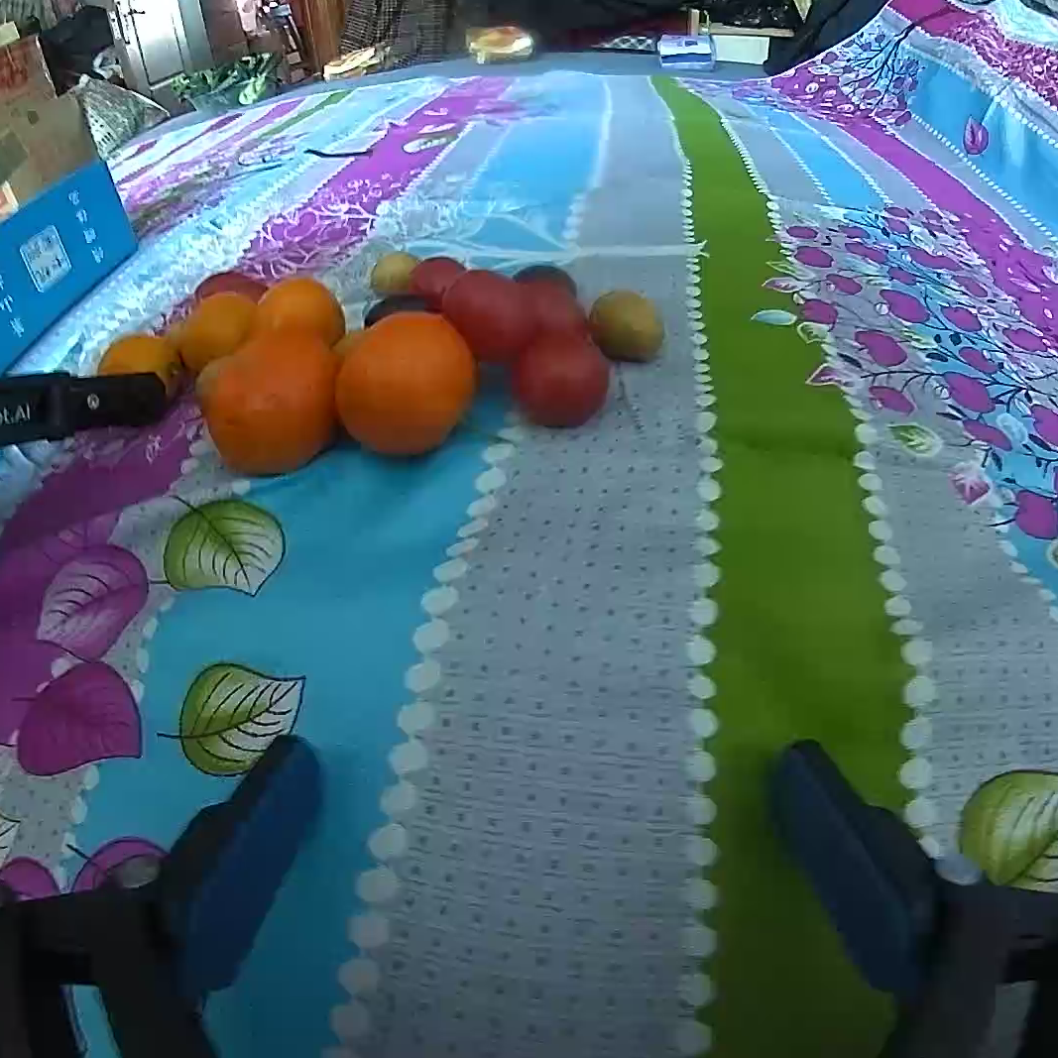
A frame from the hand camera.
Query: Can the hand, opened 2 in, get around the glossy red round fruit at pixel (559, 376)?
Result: Yes
